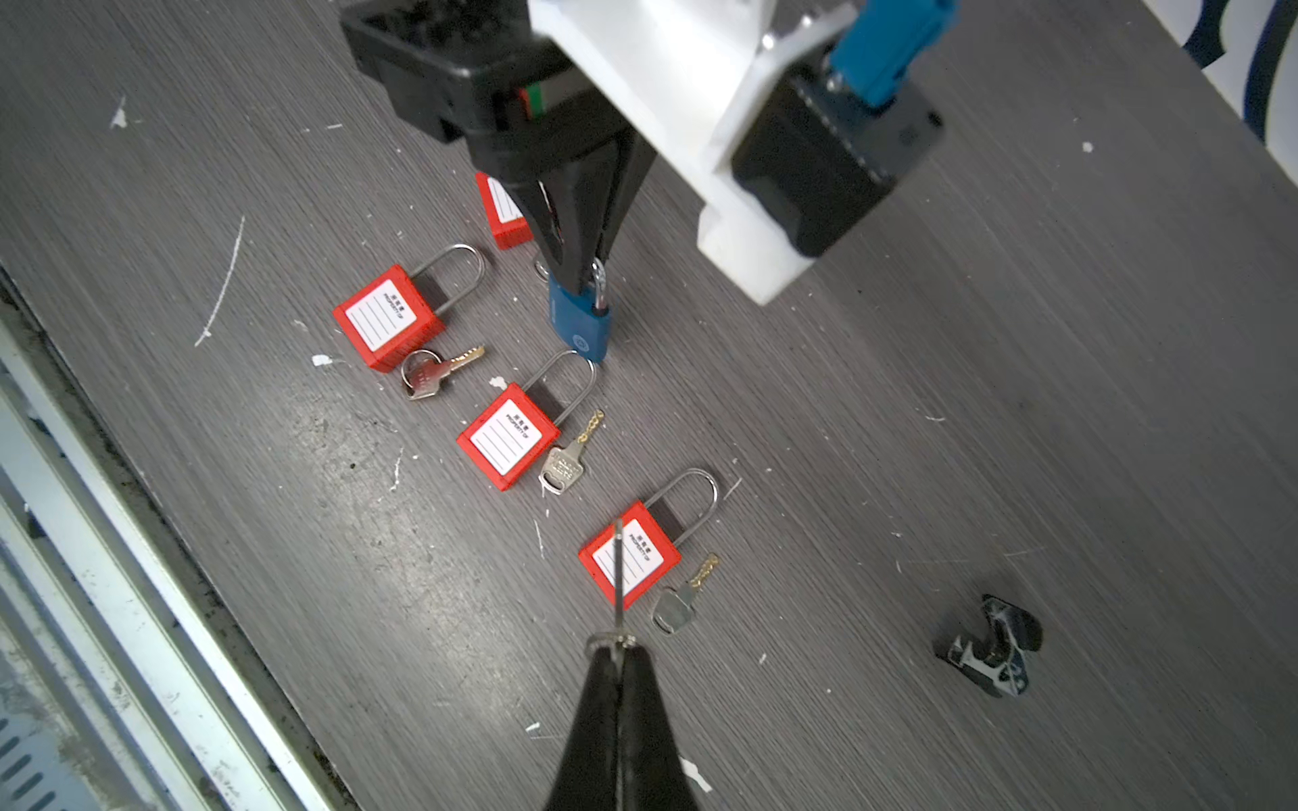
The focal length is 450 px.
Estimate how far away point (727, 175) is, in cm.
10.6
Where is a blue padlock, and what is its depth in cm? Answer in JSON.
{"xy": [579, 313], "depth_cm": 21.9}
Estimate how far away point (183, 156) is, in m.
0.281
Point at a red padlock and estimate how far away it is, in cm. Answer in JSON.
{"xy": [389, 322], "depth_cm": 25.6}
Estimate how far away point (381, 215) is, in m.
0.283
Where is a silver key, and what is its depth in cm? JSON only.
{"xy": [426, 378], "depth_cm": 26.9}
